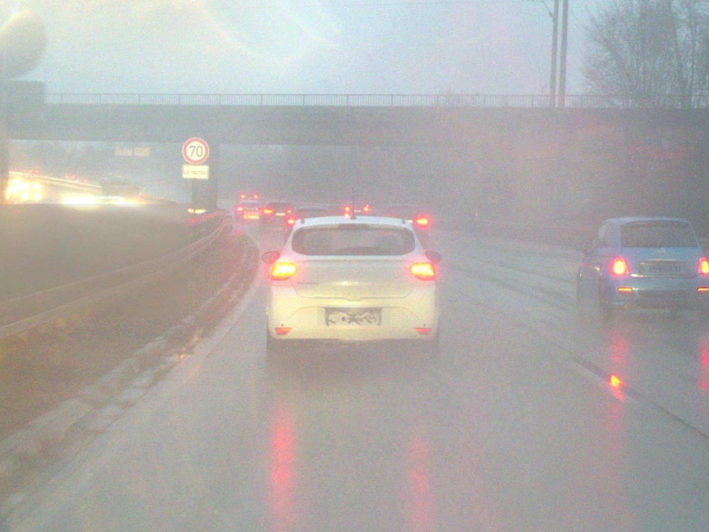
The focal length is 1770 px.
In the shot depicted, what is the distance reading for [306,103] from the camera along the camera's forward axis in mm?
50434

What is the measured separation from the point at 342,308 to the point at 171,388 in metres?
34.5

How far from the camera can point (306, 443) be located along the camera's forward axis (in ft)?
53.2

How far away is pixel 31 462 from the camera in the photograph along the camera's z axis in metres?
10.5

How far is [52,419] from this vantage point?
41.2 ft

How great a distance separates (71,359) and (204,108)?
111ft

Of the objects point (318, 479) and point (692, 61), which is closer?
point (318, 479)

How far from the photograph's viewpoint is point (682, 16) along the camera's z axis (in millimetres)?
49874

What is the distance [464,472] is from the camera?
16255 mm

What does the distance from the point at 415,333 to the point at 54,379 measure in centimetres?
336

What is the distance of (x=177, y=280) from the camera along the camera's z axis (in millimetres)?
50400

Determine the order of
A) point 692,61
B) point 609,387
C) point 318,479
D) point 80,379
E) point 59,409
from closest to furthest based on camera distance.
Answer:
point 59,409
point 80,379
point 318,479
point 609,387
point 692,61

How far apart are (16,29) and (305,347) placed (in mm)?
3987

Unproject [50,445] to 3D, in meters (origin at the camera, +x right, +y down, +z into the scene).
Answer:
(-1.93, 1.14, 11.36)

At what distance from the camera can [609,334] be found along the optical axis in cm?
2352

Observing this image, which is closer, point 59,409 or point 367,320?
point 59,409

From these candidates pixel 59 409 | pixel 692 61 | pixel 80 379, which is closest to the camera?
pixel 59 409

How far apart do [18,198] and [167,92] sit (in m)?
34.0

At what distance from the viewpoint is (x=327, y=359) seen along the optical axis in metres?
16.3

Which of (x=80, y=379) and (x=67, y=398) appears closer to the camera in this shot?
(x=67, y=398)

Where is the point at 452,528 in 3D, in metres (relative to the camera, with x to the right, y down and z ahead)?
(0.90, 2.39, 16.27)

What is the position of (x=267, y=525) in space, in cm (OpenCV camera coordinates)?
(-79, 236, 1628)

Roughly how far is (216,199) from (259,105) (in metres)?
2.92
